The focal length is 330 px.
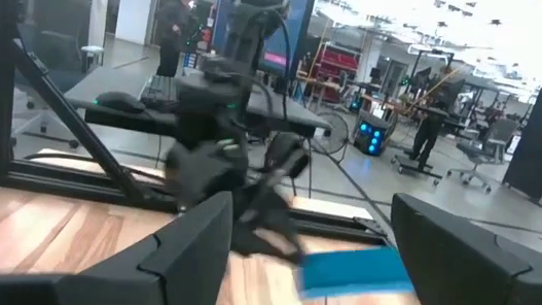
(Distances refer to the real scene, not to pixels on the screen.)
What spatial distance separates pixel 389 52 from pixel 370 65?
352 mm

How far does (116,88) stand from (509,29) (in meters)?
5.960

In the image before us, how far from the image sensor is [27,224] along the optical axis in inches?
19.96

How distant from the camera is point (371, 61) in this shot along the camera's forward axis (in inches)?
207.22

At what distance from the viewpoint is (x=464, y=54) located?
5149 mm

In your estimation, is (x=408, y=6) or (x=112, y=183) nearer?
(x=112, y=183)

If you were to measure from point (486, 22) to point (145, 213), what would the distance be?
602.6cm

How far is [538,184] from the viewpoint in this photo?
5066 mm

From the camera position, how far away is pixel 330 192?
3.537 metres

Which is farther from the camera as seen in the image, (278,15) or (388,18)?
(388,18)

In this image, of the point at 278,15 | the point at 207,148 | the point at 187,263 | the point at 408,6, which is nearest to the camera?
the point at 187,263

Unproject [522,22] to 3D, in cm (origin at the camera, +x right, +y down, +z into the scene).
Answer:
(387.3, -199.8, 494.2)

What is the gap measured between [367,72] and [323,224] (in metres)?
5.006

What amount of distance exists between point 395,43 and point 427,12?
639mm

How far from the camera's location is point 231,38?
0.484 m

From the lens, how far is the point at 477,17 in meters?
4.977

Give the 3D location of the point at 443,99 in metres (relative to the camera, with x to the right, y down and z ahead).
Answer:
(2.626, -0.804, 4.962)

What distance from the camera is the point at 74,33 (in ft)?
10.035

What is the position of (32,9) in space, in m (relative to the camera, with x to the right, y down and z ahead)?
(-1.992, -1.191, 2.810)

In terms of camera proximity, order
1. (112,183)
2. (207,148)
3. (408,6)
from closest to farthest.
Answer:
(207,148) < (112,183) < (408,6)

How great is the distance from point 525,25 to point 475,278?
6.545 meters

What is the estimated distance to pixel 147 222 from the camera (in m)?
0.590

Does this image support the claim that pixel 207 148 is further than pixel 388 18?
No
